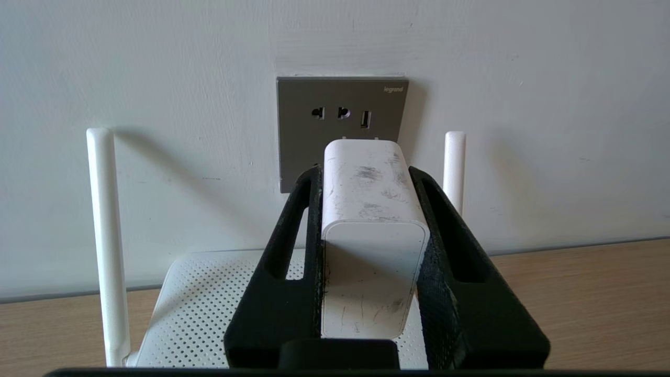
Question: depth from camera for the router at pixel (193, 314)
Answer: 0.260 m

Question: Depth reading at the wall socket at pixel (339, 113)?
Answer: 0.227 m

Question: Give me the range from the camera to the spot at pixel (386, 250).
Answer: 0.099 m

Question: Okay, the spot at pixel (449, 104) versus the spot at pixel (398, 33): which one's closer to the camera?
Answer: The spot at pixel (398, 33)

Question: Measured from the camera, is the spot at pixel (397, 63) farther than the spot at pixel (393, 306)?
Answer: Yes

